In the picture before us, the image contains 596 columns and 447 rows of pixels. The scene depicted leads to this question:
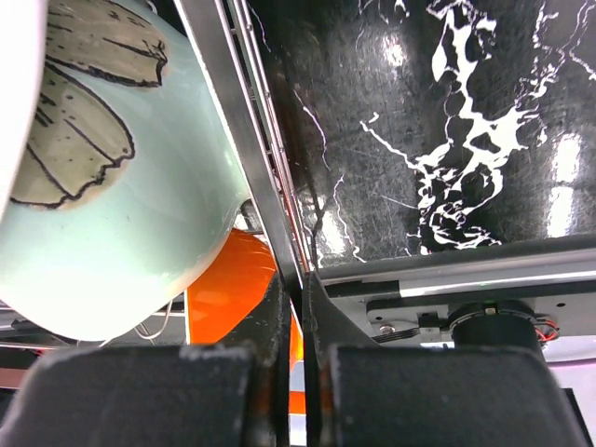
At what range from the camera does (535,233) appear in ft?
0.79

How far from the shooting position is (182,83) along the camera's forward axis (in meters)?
0.13

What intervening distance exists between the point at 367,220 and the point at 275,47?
0.415 feet

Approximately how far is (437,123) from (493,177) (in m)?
0.05

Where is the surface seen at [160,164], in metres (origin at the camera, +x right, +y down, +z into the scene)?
(-0.047, -0.021, 0.122)

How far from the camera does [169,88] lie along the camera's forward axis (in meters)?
0.13

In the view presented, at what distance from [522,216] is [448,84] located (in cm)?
10.9

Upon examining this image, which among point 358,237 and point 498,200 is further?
point 358,237

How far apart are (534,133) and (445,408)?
20.2cm

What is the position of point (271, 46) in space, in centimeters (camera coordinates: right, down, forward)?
(-1.4, -8.6, 17.2)

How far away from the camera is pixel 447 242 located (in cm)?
25.7

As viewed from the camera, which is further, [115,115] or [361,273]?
[361,273]

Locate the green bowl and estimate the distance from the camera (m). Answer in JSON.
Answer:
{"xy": [112, 204], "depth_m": 0.112}

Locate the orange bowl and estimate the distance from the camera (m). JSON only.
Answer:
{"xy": [228, 288], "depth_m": 0.167}

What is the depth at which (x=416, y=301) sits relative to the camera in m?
0.31

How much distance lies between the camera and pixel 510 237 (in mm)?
245

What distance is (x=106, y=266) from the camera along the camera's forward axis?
0.376ft

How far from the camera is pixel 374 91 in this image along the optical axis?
7.18 inches
